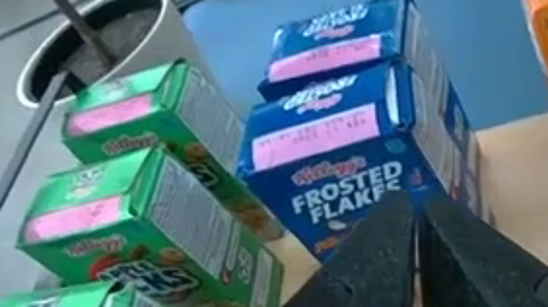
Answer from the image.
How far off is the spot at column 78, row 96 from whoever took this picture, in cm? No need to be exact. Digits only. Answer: 36
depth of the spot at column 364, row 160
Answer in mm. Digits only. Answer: 239
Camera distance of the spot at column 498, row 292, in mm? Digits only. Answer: 67
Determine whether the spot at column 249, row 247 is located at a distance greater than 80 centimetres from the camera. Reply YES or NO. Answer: NO
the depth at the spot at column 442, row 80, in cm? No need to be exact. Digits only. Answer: 30
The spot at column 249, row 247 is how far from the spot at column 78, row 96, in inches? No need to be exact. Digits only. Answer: 5
